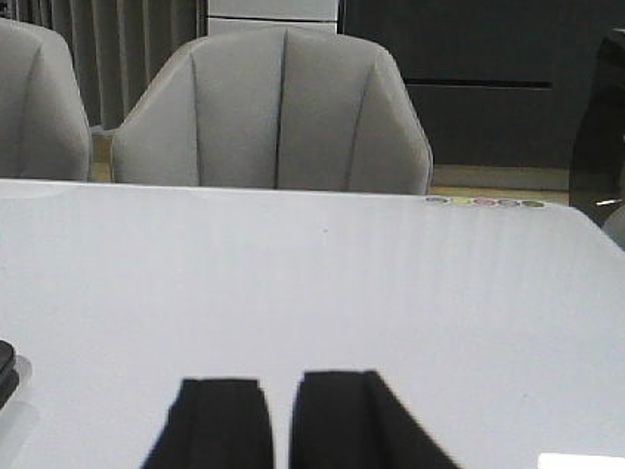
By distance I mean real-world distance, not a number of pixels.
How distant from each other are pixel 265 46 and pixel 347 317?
26.31 inches

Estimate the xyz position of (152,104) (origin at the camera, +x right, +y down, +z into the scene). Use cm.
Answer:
(-24.0, -19.6, 108.0)

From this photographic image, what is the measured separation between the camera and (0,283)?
611 mm

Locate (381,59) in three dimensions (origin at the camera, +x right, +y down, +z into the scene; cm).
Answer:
(10.4, -26.4, 110.9)

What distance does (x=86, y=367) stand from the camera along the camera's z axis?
496 mm

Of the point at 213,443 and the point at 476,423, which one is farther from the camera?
the point at 476,423

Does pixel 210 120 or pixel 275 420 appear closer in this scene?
pixel 275 420

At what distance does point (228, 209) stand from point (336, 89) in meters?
0.376

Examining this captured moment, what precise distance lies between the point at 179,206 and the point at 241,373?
13.98 inches

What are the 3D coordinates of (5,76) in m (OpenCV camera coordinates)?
(-0.478, -0.246, 1.106)

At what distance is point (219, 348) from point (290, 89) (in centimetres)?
68.4

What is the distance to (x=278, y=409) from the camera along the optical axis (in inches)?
18.42

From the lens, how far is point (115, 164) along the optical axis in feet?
3.468

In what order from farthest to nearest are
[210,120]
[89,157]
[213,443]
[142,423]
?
[210,120]
[89,157]
[142,423]
[213,443]

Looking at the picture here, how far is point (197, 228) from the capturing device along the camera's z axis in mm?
754

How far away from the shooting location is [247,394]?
0.113 m

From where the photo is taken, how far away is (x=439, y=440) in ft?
1.482

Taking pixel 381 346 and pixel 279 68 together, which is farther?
pixel 279 68

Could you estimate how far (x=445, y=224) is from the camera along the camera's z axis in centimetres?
80.4

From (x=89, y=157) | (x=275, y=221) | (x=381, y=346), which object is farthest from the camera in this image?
(x=89, y=157)

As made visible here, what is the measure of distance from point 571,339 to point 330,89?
2.095ft

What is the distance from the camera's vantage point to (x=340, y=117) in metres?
1.110

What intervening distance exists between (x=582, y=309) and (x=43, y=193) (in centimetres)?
58.8
